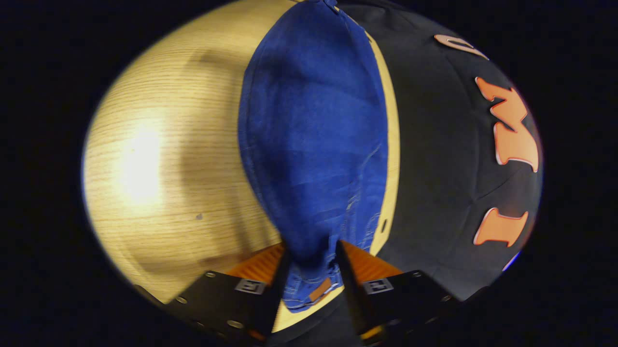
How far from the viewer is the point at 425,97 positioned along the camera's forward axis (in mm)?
348

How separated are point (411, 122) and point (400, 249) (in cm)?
53.0

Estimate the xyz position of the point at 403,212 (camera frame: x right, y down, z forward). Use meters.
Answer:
(0.333, 0.143, 0.462)

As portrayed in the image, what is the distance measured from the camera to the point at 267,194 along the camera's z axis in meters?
0.114

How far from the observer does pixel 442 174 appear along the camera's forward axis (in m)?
0.353

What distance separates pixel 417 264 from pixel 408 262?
0.132 feet

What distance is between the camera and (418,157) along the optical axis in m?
0.413

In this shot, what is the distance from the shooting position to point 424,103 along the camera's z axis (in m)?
0.359

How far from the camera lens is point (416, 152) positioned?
417mm

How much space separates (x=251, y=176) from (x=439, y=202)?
21.11 inches

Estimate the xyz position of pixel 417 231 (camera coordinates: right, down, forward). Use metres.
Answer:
(0.381, 0.218, 0.416)

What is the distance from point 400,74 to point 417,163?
40.0cm

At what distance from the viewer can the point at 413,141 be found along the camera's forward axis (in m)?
0.421

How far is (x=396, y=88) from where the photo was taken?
1.380 feet

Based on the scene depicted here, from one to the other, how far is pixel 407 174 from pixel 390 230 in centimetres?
24.5

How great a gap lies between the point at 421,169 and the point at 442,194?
12.0 centimetres

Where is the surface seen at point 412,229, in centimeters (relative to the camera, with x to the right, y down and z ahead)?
(36.6, 21.2, 43.2)

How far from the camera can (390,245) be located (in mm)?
492
